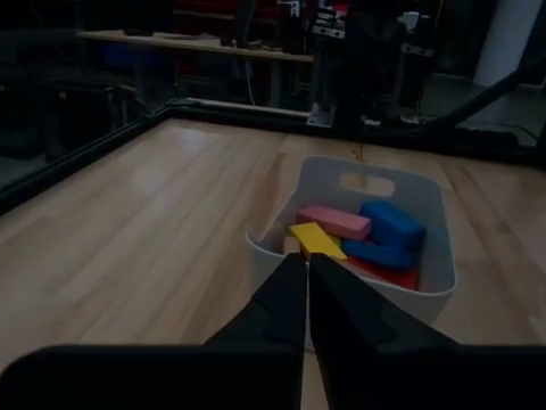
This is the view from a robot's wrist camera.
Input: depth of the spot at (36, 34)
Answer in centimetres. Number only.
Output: 308.3
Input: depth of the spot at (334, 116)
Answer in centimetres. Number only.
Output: 72.5
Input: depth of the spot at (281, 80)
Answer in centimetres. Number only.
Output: 307.0
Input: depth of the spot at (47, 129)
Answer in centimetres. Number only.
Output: 245.3
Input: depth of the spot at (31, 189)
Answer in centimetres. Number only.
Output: 43.6
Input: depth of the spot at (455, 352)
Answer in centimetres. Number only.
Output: 3.5
